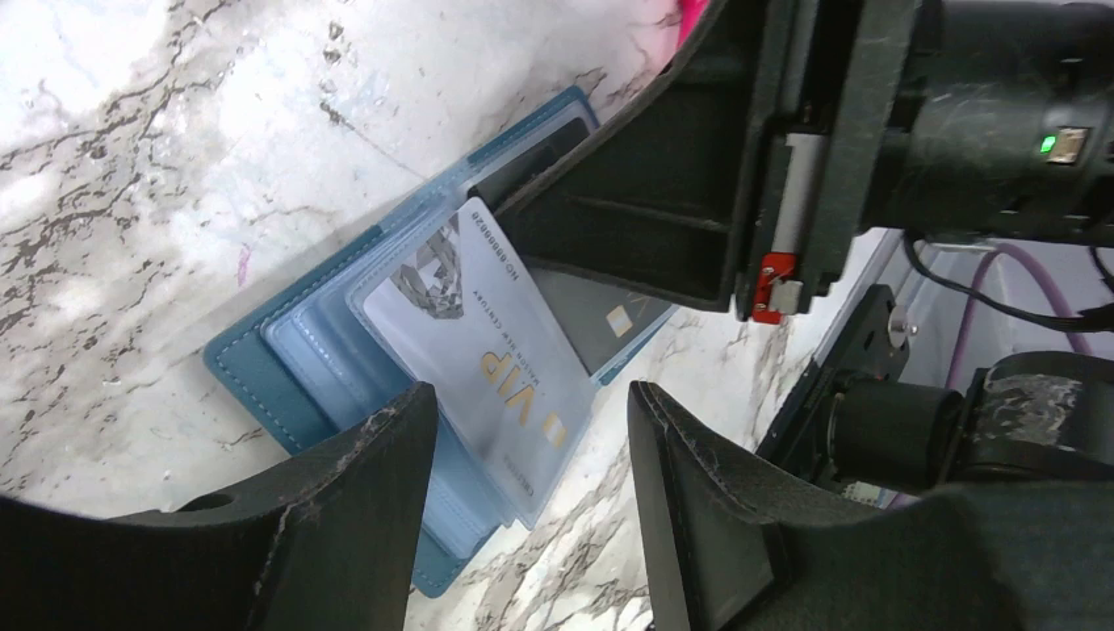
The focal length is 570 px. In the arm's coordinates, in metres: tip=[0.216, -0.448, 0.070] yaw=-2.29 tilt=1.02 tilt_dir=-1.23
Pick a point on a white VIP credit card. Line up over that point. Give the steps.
White VIP credit card: pixel (480, 341)
Spot straight below the gripper: (484, 383)
Offset right in the picture ~ -0.002 m
Offset up in the picture ~ 0.013 m
Picture right, in the arm's axes = (cos(yaw), sin(yaw)) = (cos(-2.29), sin(-2.29)) = (-0.659, -0.752)
Picture up, in the arm's axes = (-sin(yaw), cos(yaw)) = (0.752, -0.659)
Move = offset right * picture right + offset up * picture up = -0.002 * (-0.659, -0.752) + 0.013 * (0.752, -0.659) = (0.011, -0.007) m
Goal = tip + move = (0.216, -0.448) + (0.011, -0.007) = (0.227, -0.455) m
Length of the move = sqrt(0.011**2 + (-0.007)**2) = 0.013 m
Lined up before moving (within 0.02 m)? 0.013 < 0.02, so yes
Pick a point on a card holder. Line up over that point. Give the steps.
Card holder: pixel (283, 363)
Spot straight below the gripper: (484, 383)
Offset right in the picture ~ -0.051 m
Offset up in the picture ~ 0.008 m
Picture right, in the arm's axes = (cos(yaw), sin(yaw)) = (cos(-2.29), sin(-2.29)) = (-0.659, -0.752)
Picture up, in the arm's axes = (-sin(yaw), cos(yaw)) = (0.752, -0.659)
Move = offset right * picture right + offset up * picture up = -0.051 * (-0.659, -0.752) + 0.008 * (0.752, -0.659) = (0.040, 0.033) m
Goal = tip + move = (0.216, -0.448) + (0.040, 0.033) = (0.256, -0.415) m
Length of the move = sqrt(0.040**2 + 0.033**2) = 0.052 m
Lined up before moving (within 0.02 m)? 0.052 >= 0.02, so no
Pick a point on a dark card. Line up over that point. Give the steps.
Dark card: pixel (598, 322)
Spot straight below the gripper: (484, 383)
Offset right in the picture ~ 0.057 m
Offset up in the picture ~ 0.017 m
Picture right, in the arm's axes = (cos(yaw), sin(yaw)) = (cos(-2.29), sin(-2.29)) = (-0.659, -0.752)
Picture up, in the arm's axes = (-sin(yaw), cos(yaw)) = (0.752, -0.659)
Move = offset right * picture right + offset up * picture up = 0.057 * (-0.659, -0.752) + 0.017 * (0.752, -0.659) = (-0.025, -0.054) m
Goal = tip + move = (0.216, -0.448) + (-0.025, -0.054) = (0.191, -0.502) m
Length of the move = sqrt((-0.025)**2 + (-0.054)**2) = 0.060 m
Lined up before moving (within 0.02 m)? 0.060 >= 0.02, so no
